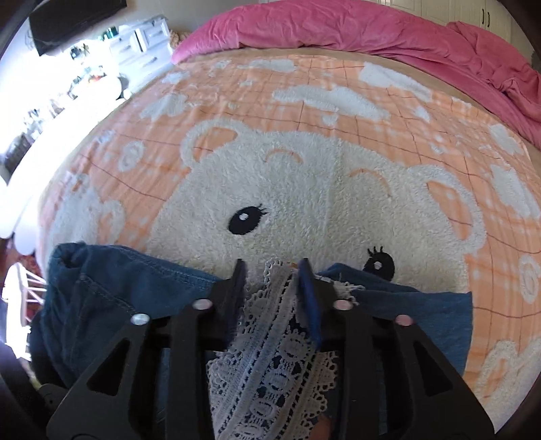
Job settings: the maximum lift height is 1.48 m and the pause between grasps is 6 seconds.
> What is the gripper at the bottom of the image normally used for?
Grasping and lifting objects.
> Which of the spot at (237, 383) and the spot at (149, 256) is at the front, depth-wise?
the spot at (237, 383)
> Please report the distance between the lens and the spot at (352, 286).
110 mm
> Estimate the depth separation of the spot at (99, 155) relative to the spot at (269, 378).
217 mm
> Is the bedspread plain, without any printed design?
No, the bedspread has a printed design.
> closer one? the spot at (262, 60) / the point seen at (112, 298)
the point seen at (112, 298)
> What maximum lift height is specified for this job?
1.48 m.
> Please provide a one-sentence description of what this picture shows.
A dark two-fingered gripper is positioned over crumpled patterned fabric and dark blue cloth, which lie on an orange checked bedspread decorated with a large pale cartoon animal face.
